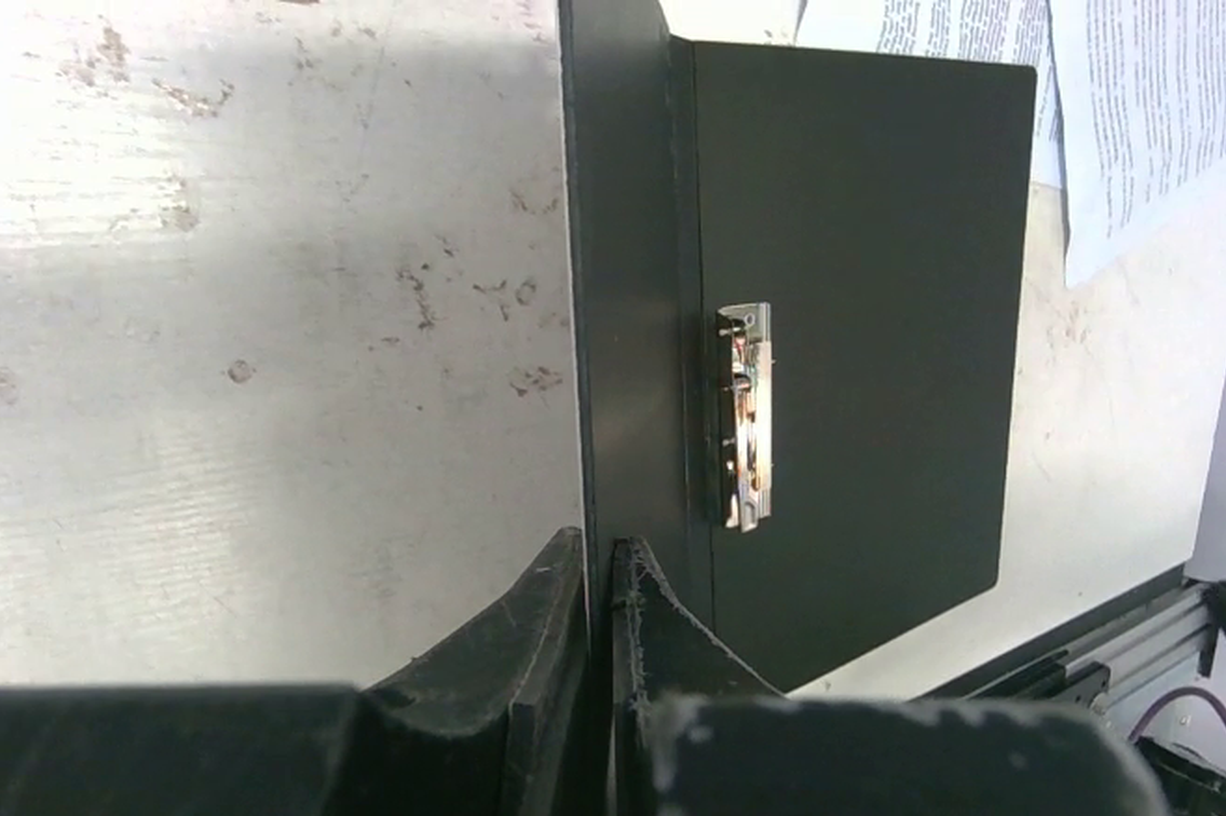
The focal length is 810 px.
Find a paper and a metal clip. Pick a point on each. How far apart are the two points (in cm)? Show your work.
Paper: at (1172, 64), depth ≈ 50.5 cm
Metal clip: at (744, 317), depth ≈ 33.7 cm
Offset across the image ≈ 35.2 cm
Depth offset = 50.5 − 33.7 = 16.8 cm
Distance = √(offset across the image² + depth offset²) = √(35.2² + 16.8²) = 39.0 cm
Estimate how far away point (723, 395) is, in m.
0.343
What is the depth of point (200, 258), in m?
0.231
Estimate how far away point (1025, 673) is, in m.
0.572
